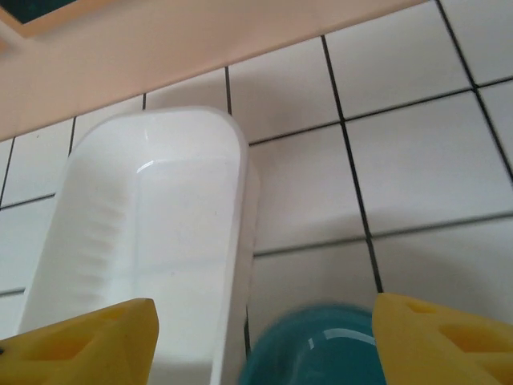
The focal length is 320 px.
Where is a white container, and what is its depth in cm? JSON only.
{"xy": [152, 241], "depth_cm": 28.5}
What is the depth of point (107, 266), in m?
0.29
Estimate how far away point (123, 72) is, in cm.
32.3
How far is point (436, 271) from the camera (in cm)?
20.9
